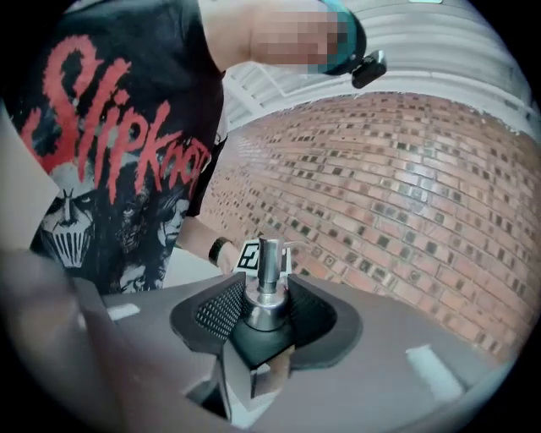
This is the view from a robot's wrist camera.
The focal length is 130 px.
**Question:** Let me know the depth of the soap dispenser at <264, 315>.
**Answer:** Roughly 8.7 cm

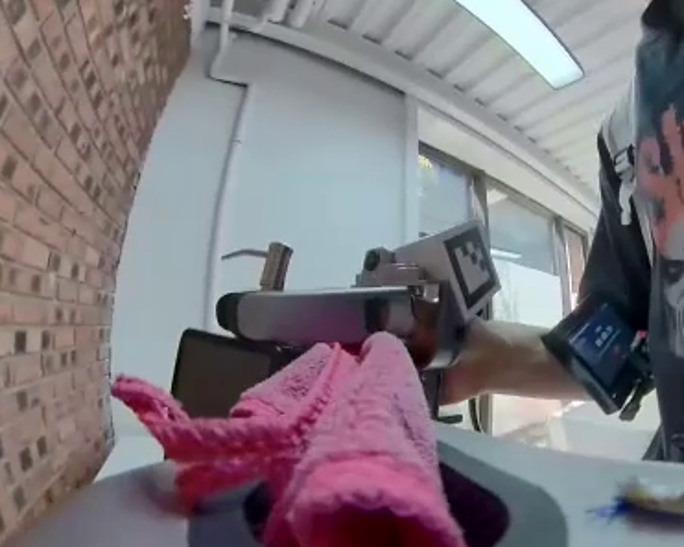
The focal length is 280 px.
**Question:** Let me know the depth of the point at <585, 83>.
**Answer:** Roughly 131.8 cm

